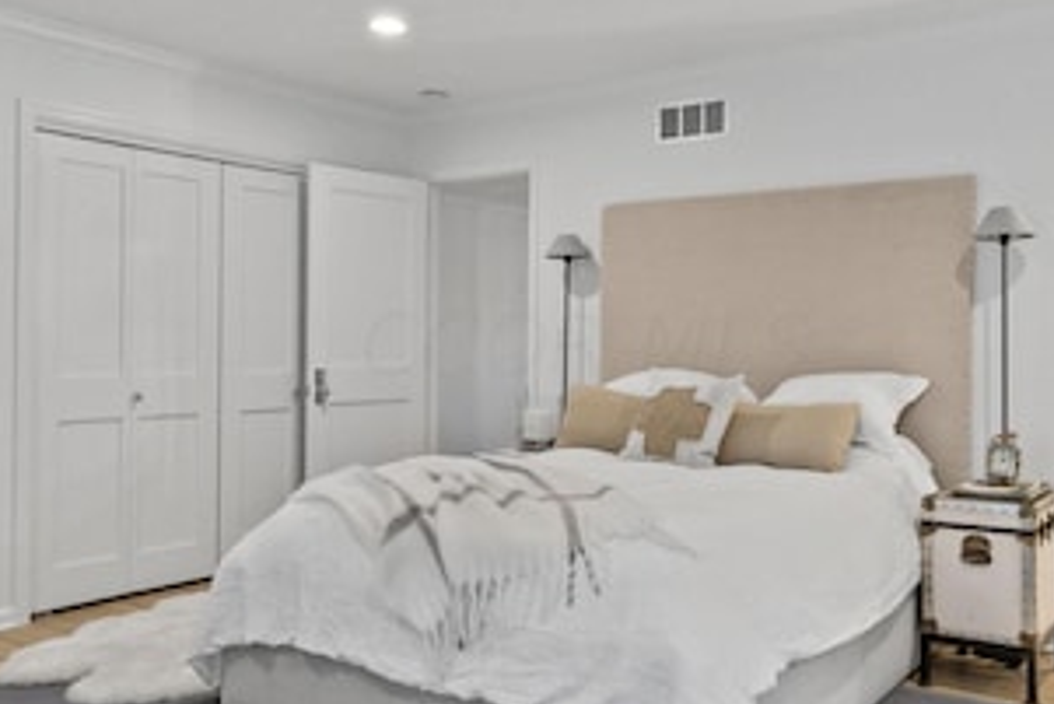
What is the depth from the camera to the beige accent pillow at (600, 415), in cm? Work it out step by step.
Edge pixels: (562, 411), (638, 428)
Actual span across the line of sight: about 31.5 cm
Span in pixels = sqrt((638 - 562)^2 + (428 - 411)^2) = 78 px
Focal length: about 1100 px
Depth = focal length * actual span / span in pixels = 1100 * 31.5 / 78 = 444.2 cm
